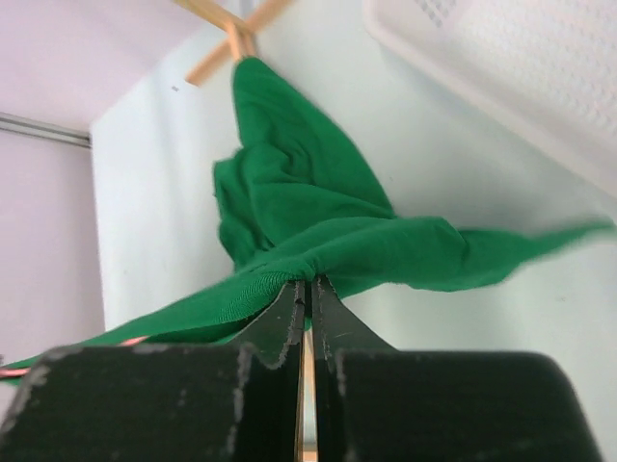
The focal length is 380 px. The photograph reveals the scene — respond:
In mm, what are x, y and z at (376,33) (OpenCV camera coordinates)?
(56, -176, 327)

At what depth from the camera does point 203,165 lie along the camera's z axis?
2.065ft

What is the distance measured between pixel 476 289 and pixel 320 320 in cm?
31.8

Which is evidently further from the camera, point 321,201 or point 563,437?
point 321,201

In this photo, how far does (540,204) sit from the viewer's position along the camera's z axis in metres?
0.337

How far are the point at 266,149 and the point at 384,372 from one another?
18.26 inches

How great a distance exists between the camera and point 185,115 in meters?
0.667

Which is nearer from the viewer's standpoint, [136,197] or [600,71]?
[600,71]

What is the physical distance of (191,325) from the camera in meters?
0.150

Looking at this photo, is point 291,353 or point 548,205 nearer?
point 291,353

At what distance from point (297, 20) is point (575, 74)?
0.354 metres

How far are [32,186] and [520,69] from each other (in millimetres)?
950

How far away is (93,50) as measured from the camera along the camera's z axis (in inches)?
26.20

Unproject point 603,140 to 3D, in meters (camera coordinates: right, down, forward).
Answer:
(0.242, -0.078, 0.309)

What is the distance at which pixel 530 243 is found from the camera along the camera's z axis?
1.061 ft

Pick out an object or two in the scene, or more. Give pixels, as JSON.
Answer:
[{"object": "t-shirt", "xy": [308, 260]}]

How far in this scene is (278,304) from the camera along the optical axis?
10.5 centimetres

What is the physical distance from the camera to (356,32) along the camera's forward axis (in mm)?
461
